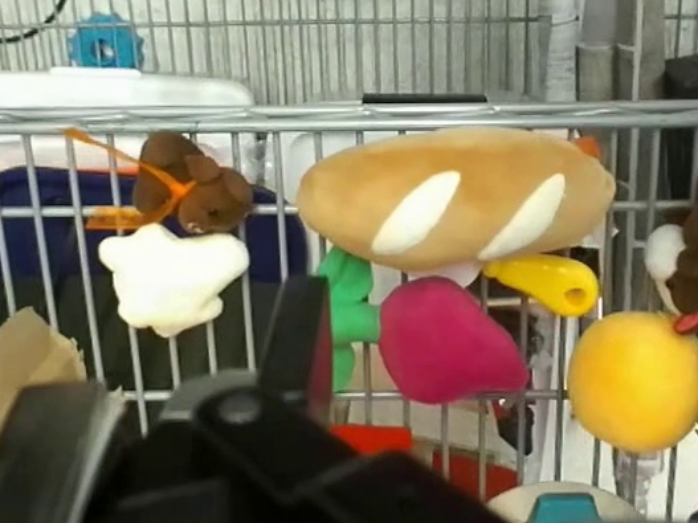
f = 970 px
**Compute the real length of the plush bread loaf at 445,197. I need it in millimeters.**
137

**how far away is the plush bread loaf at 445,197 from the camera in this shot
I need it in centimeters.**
41

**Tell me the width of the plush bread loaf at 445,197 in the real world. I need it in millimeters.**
59

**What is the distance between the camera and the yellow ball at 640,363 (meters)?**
0.44

